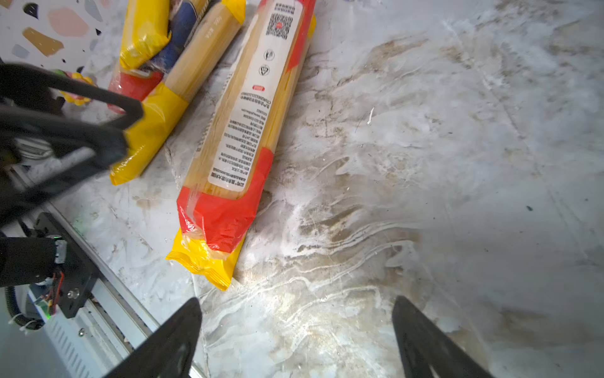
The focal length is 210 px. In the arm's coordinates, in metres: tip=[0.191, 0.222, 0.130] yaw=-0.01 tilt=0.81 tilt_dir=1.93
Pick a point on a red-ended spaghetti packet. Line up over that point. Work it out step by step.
Red-ended spaghetti packet: at (241, 124)
Going straight down, the gripper lands at: (339, 277)
Error right in the picture: about -0.073 m
Error up in the picture: about 0.131 m
Picture right, in the arm's axes = (cos(yaw), sin(yaw)) = (cos(-0.01), sin(-0.01)) = (1.000, -0.010)
Picture up, in the arm's axes = (-sin(yaw), cos(yaw)) = (0.010, 1.000)
Move = error right * picture right + error up * picture up = -0.073 * (1.000, -0.010) + 0.131 * (0.010, 1.000) = (-0.072, 0.132) m
Target = tip + move = (0.191, 0.222) + (-0.072, 0.132) = (0.119, 0.354) m
Length of the move = sqrt((-0.072)^2 + 0.132^2) = 0.150 m
Lined up already (within 0.02 m)? 0.150 >= 0.02, so no
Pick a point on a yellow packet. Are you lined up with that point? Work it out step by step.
Yellow packet: at (202, 261)
Going straight down, the gripper lands at: (339, 277)
Error right in the picture: about -0.145 m
Error up in the picture: about 0.013 m
Picture right, in the arm's axes = (cos(yaw), sin(yaw)) = (cos(-0.01), sin(-0.01)) = (1.000, -0.010)
Picture up, in the arm's axes = (-sin(yaw), cos(yaw)) = (0.010, 1.000)
Move = error right * picture right + error up * picture up = -0.145 * (1.000, -0.010) + 0.013 * (0.010, 1.000) = (-0.145, 0.014) m
Target = tip + move = (0.191, 0.222) + (-0.145, 0.014) = (0.046, 0.236) m
Length of the move = sqrt((-0.145)^2 + 0.014^2) = 0.146 m
Lined up (within 0.02 m)? 0.146 >= 0.02, so no
